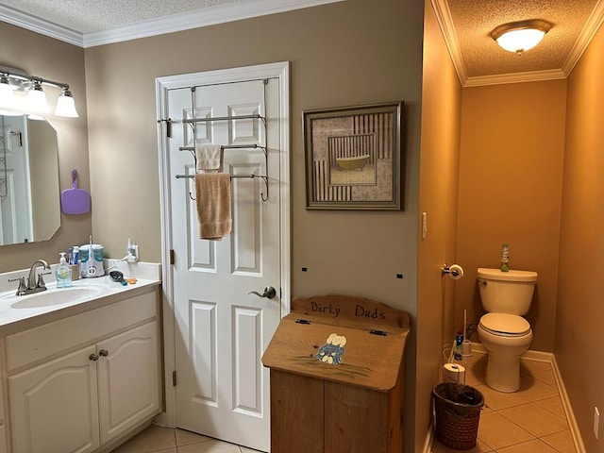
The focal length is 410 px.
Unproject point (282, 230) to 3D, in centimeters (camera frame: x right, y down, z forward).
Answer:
(-10, 2, 213)

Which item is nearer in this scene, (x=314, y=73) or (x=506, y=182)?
(x=314, y=73)

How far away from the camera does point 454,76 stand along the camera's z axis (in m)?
2.94

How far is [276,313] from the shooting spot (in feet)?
7.20

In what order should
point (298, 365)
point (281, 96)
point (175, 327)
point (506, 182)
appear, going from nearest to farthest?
point (298, 365)
point (281, 96)
point (175, 327)
point (506, 182)

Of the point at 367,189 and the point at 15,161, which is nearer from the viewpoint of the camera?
the point at 367,189

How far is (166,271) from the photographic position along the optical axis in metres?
2.46

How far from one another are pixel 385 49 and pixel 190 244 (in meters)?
1.47

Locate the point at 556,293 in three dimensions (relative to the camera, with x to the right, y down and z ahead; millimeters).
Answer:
(2076, 551, 3361)

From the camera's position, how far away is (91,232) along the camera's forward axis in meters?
2.68

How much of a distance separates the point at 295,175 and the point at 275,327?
2.69 feet

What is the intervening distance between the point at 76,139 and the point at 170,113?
0.69 metres

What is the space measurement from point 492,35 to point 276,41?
4.39 feet

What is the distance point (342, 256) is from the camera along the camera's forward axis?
201cm

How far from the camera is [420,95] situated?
1.79 m

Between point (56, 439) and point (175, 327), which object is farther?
point (175, 327)

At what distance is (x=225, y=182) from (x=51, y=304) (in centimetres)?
116

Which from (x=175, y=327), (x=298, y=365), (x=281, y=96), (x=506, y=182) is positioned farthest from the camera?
(x=506, y=182)

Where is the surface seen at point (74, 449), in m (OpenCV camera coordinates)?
(-1.11, 1.09, 2.00)

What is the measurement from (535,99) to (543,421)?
2385 mm

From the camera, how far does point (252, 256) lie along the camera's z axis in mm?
2238

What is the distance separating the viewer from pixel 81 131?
8.54 ft

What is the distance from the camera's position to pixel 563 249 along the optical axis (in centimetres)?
312
